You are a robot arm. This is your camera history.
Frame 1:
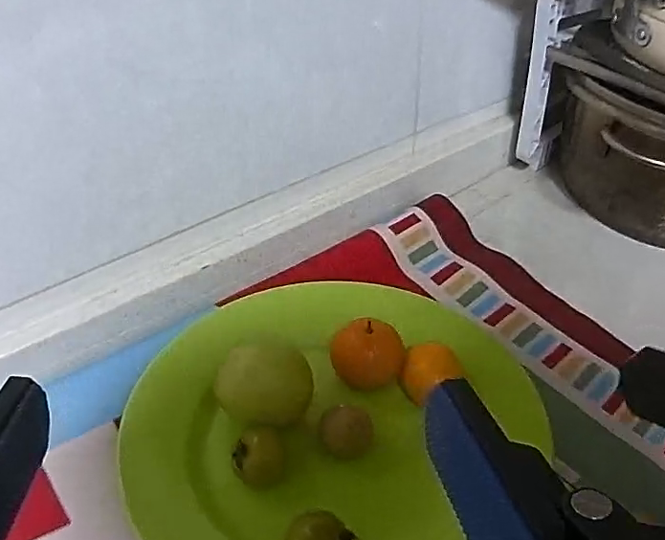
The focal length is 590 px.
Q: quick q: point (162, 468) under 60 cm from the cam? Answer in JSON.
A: {"answer": true}
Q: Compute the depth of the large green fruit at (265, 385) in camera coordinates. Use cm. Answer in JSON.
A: {"answer_cm": 28.3}
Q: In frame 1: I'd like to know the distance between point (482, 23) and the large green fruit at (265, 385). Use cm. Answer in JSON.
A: {"answer_cm": 34.0}
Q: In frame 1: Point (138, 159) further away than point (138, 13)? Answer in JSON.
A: {"answer": true}
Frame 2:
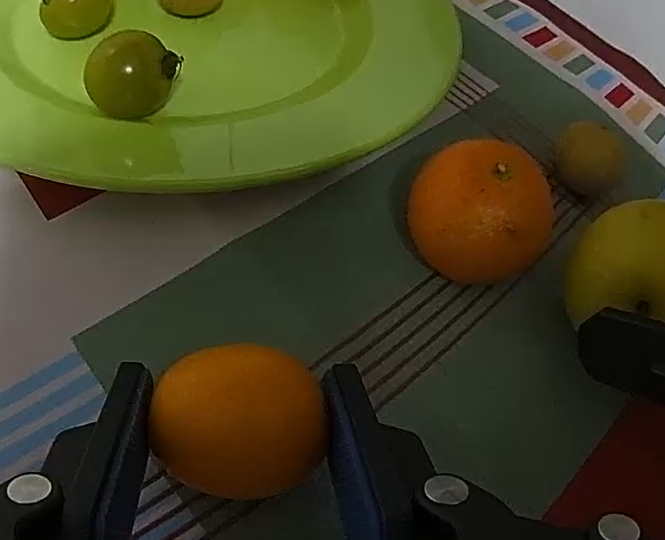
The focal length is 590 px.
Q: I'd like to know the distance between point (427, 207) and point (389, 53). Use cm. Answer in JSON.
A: {"answer_cm": 8.2}
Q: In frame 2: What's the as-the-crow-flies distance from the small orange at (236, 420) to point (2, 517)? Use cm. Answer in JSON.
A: {"answer_cm": 4.6}
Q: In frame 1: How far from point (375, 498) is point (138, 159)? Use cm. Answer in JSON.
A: {"answer_cm": 21.6}
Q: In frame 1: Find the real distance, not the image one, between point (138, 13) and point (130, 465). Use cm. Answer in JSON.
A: {"answer_cm": 22.3}
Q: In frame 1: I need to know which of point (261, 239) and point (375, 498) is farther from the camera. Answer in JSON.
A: {"answer": "point (261, 239)"}
